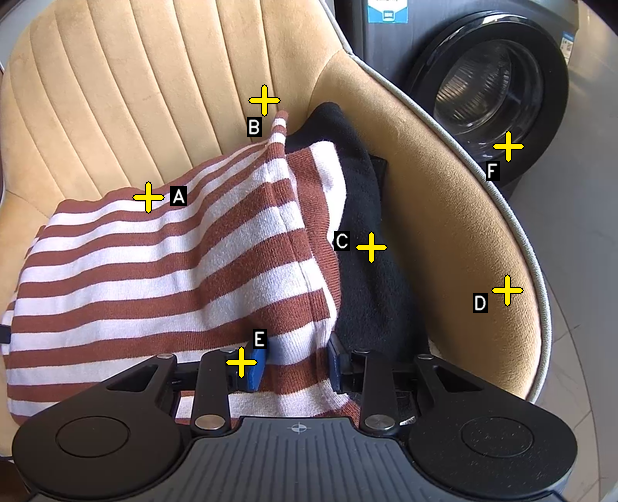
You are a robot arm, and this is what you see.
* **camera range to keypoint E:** 4 inches.
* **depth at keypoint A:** 10 inches.
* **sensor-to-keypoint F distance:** 20 inches.
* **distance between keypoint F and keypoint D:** 25 inches.
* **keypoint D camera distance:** 5 inches.
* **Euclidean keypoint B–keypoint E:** 12 inches.
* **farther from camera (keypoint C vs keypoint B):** Keypoint B.
